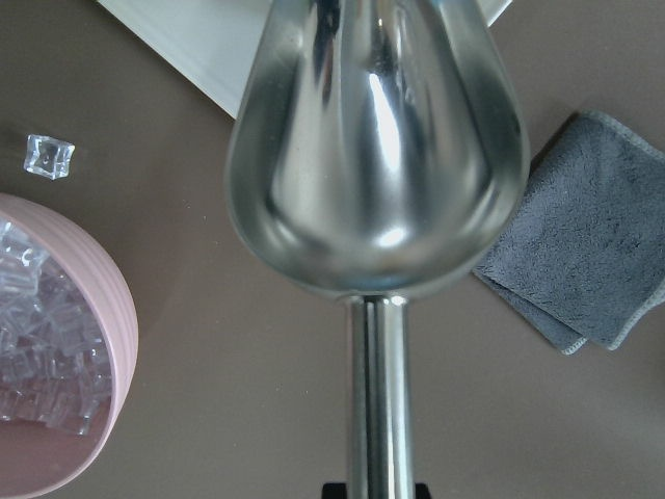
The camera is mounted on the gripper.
Identify the one closer to the camera: point (471, 315) or point (394, 168).
point (394, 168)
From this vantage point, how far off is point (601, 52)? [m]
0.310 meters
If I'm looking through this camera, how far away is point (300, 314)? [m]
0.364 meters
What distance is point (160, 206) from the camera at? [m]
0.339 meters
From this vantage point, how far off is point (522, 305)? [m]
0.361 meters
Camera-to-point (469, 405) range? [m]
0.397 meters
